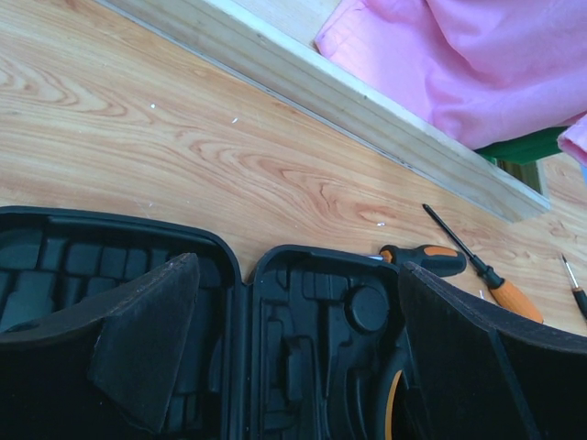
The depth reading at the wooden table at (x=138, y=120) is 0.253 metres.
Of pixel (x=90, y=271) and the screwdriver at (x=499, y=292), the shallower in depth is pixel (x=90, y=271).
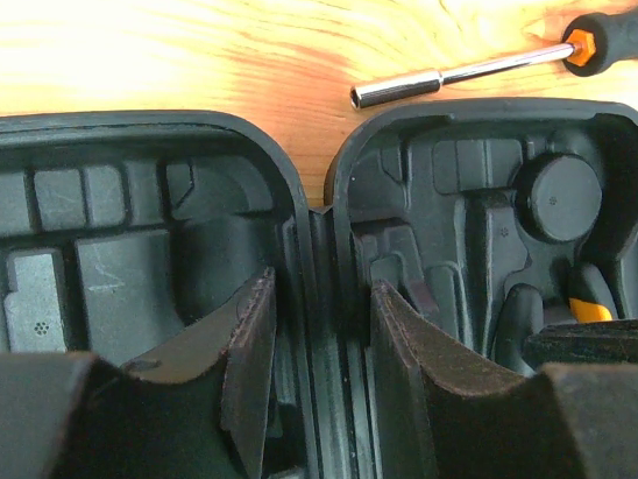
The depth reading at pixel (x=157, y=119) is 0.124 metres.
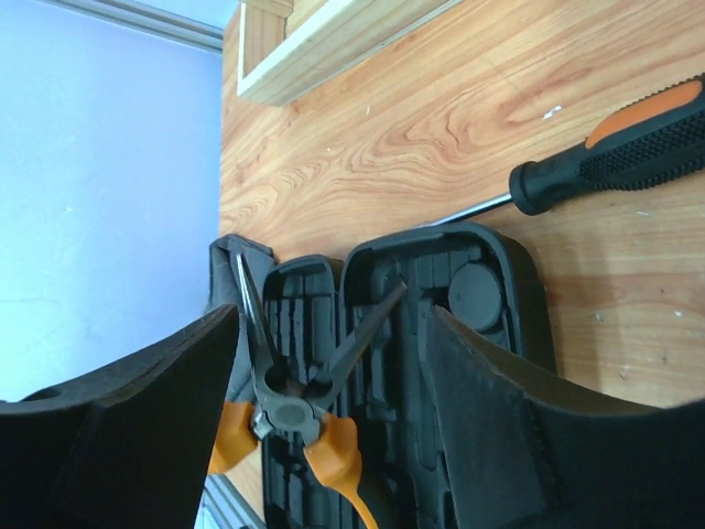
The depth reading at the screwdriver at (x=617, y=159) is 0.152 metres.
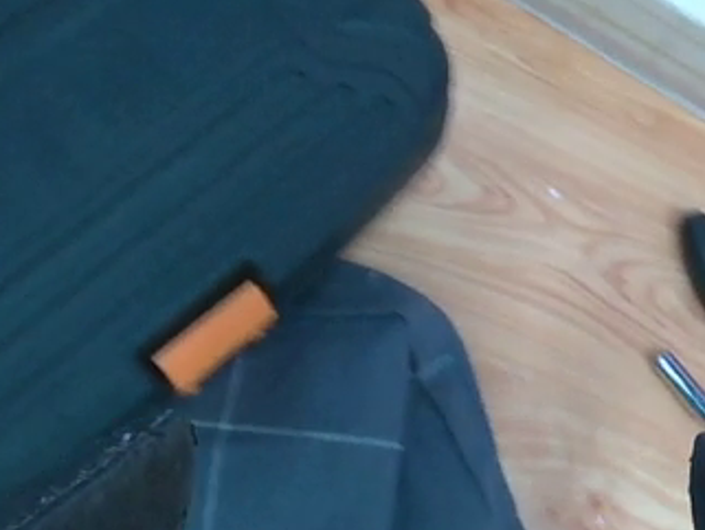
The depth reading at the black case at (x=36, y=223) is 0.243 metres.
